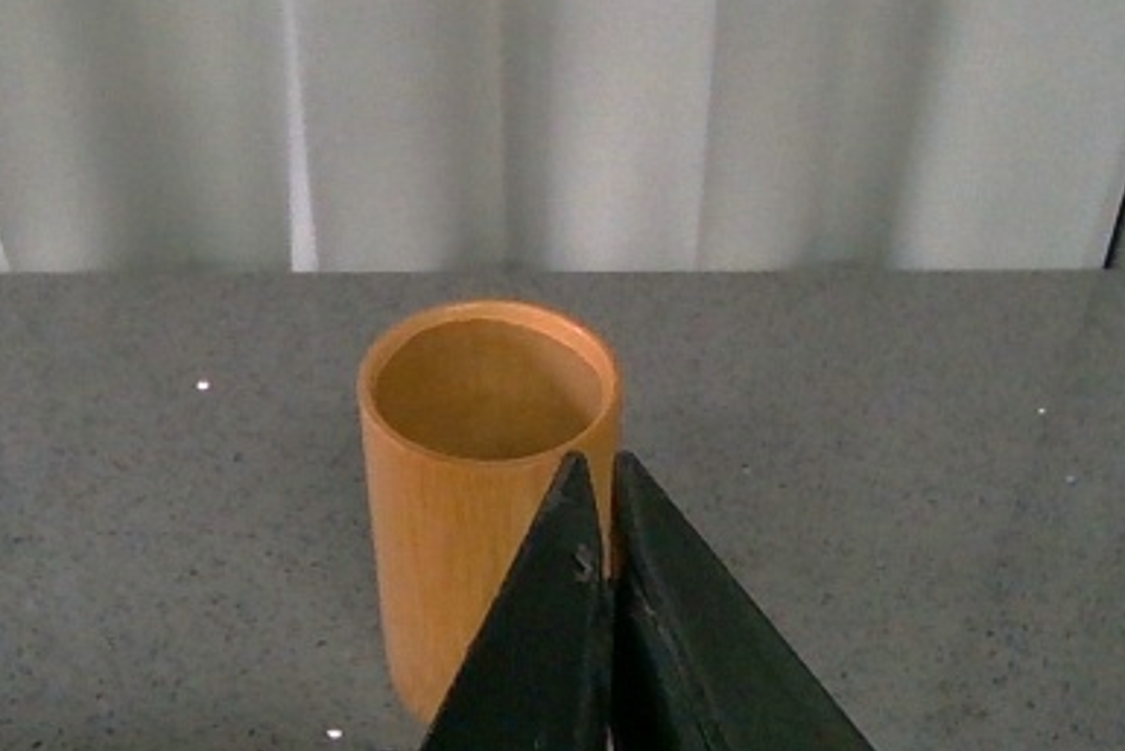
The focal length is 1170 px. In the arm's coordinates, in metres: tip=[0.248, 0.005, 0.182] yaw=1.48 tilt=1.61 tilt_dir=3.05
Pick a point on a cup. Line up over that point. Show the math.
Cup: pixel (480, 390)
Going straight down, the gripper lands: below the picture
Gap right in the picture ≈ -0.011 m
Gap up in the picture ≈ 0.255 m
Picture right, in the arm's axes = (cos(yaw), sin(yaw)) = (cos(1.48), sin(1.48)) = (0.091, 0.996)
Picture up, in the arm's axes = (-sin(yaw), cos(yaw)) = (-0.996, 0.091)
Move = gap right · picture right + gap up · picture up = -0.011 · (0.091, 0.996) + 0.255 · (-0.996, 0.091) = (-0.255, 0.012) m
Goal = tip + move = (0.248, 0.005) + (-0.255, 0.012) = (-0.007, 0.017) m
Length of the move = √((-0.255)² + 0.012²) = 0.255 m
Lined up already (within 0.02 m)? 0.255 ≥ 0.02, so no
